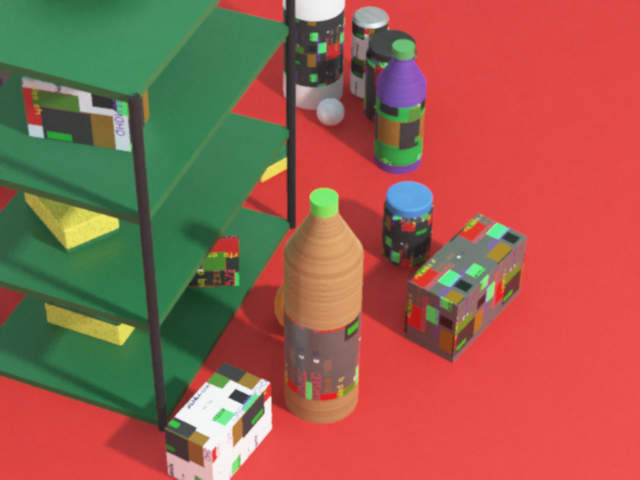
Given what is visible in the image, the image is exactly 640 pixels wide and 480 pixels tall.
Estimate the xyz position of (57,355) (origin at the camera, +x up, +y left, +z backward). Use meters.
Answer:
(-0.141, 0.320, -1.872)

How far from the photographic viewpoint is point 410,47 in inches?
80.60

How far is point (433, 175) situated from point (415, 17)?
0.40m

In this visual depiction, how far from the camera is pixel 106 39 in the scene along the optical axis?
61.08 inches

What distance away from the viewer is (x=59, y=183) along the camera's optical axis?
1626 millimetres

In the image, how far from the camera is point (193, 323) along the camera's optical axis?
1916 millimetres

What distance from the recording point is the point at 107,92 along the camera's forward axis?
4.891 ft

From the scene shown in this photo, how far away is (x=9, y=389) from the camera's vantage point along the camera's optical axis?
184.4cm

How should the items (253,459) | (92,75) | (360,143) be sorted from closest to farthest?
(92,75), (253,459), (360,143)

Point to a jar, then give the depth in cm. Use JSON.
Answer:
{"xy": [407, 224], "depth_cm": 195.2}

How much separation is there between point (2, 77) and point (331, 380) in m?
0.63

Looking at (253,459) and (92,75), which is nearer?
(92,75)

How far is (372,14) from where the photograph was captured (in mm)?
2213

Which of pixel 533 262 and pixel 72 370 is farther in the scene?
pixel 533 262

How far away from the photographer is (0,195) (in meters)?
2.11

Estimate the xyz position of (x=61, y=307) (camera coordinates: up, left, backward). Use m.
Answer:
(-0.083, 0.316, -1.883)

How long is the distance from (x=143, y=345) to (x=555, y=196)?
0.62 metres

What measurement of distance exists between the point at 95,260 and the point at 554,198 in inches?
26.88
